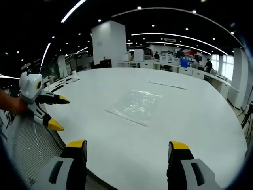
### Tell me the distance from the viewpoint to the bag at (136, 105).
about 329 millimetres

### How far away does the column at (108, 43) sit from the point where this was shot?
about 2136 millimetres

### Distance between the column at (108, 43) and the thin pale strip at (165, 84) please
about 2486 millimetres

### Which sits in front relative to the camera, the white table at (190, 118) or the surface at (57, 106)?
the white table at (190, 118)

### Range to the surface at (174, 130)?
about 201 millimetres

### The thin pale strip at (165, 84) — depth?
about 517 millimetres

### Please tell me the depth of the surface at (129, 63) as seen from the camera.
about 2566 millimetres

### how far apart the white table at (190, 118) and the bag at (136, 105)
about 215 millimetres

